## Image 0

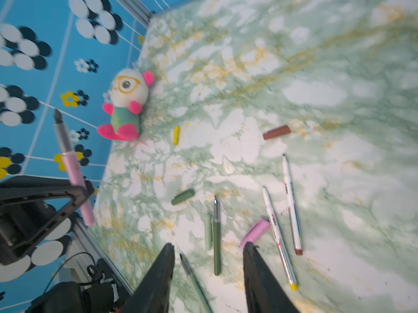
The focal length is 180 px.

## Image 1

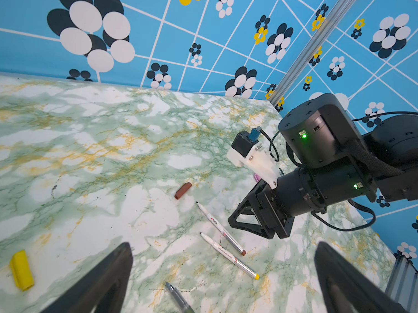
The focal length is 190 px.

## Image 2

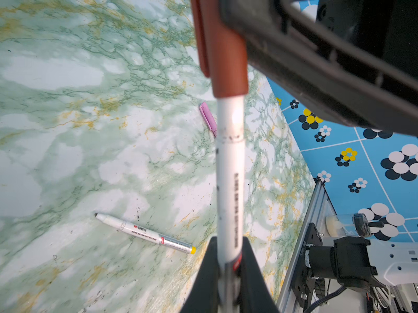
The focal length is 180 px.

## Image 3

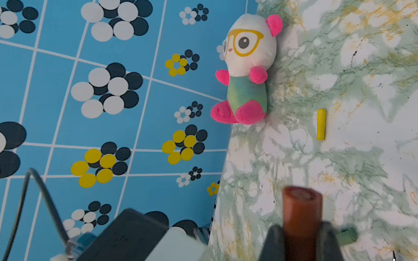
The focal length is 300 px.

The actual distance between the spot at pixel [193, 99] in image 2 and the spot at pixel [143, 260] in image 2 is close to 24.6 centimetres.
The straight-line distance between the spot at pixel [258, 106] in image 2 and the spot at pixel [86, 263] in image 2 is 46.5 centimetres.
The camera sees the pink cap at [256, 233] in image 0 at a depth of 27.2 centimetres.
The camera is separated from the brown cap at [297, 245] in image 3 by 9.1 centimetres.
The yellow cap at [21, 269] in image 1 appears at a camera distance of 24.3 centimetres.
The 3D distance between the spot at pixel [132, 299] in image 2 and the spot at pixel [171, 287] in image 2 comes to 4.5 centimetres.
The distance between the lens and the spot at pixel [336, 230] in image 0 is 22.6 centimetres.
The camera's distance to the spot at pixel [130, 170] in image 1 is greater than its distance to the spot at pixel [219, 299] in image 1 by 6.5 centimetres.
